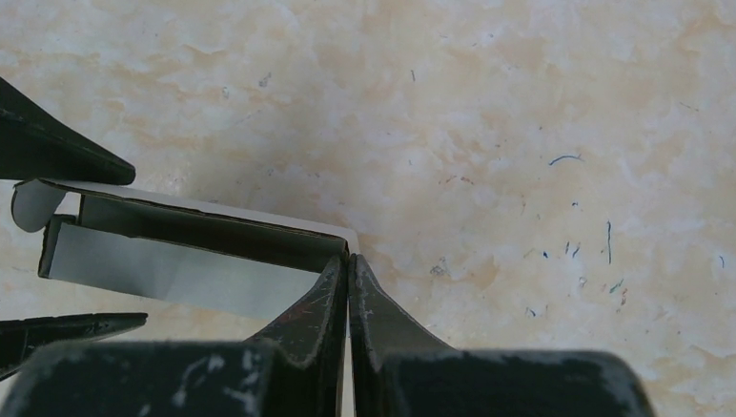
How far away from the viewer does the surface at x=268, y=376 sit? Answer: Approximately 3.4 centimeters.
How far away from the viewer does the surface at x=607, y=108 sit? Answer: Approximately 25.3 centimeters.
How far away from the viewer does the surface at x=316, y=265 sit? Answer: Approximately 15.6 centimeters.
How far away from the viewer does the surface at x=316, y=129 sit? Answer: Approximately 24.9 centimeters.
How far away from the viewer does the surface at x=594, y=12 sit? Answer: Approximately 26.2 centimeters.
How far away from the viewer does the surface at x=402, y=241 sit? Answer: Approximately 24.1 centimeters.
